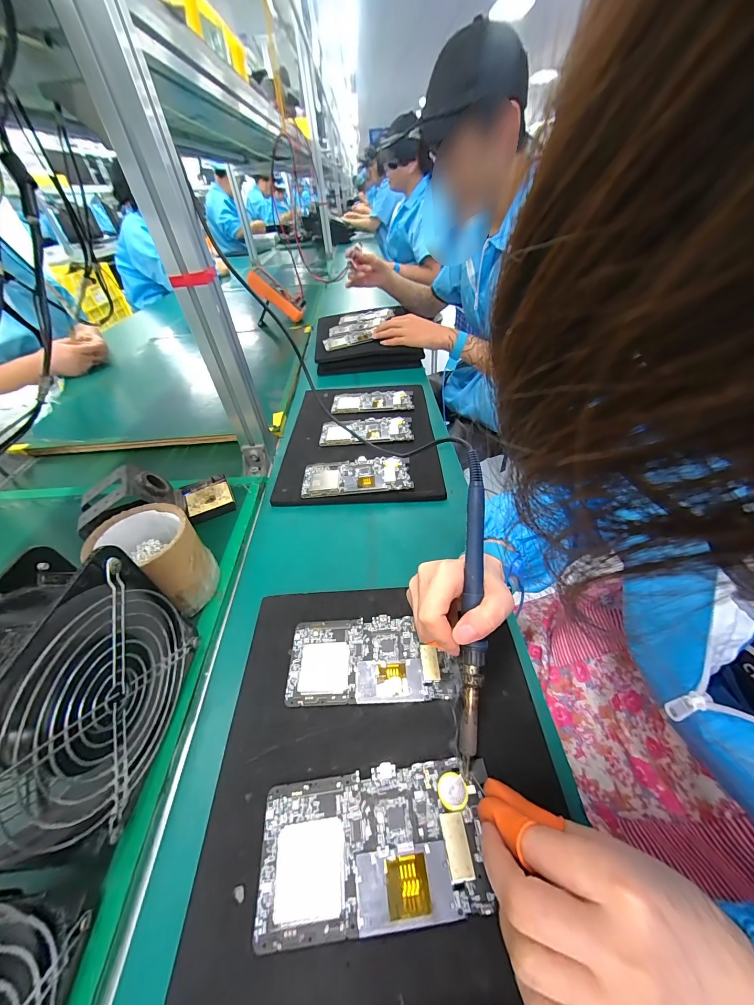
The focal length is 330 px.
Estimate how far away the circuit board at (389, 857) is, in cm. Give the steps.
Endpoints: (259, 873), (479, 836)
Actual size ≈ 14.4 cm
Apparent size = √((479 − 259)² + (873 − 836)²) = 223 px
Distance from the camera = focal length × actual size / apparent size = 330 × 14.4 / 223 = 21.3 cm
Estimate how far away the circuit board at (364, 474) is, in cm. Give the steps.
Endpoints: (302, 481), (409, 472)
Actual size ≈ 15.6 cm
Apparent size = √((409 − 302)² + (481 − 472)²) = 107 px
Distance from the camera = focal length × actual size / apparent size = 330 × 15.6 / 107 = 48.1 cm
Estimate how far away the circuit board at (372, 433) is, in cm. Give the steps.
Endpoints: (320, 434), (411, 428)
Actual size ≈ 15.6 cm
Apparent size = √((411 − 320)² + (434 − 428)²) = 91 px
Distance from the camera = focal length × actual size / apparent size = 330 × 15.6 / 91 = 56.6 cm
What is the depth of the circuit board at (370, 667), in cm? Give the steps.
Endpoints: (287, 674), (458, 668)
Actual size ≈ 15.4 cm
Apparent size = √((458 − 287)² + (674 − 668)²) = 171 px
Distance from the camera = focal length × actual size / apparent size = 330 × 15.4 / 171 = 29.7 cm
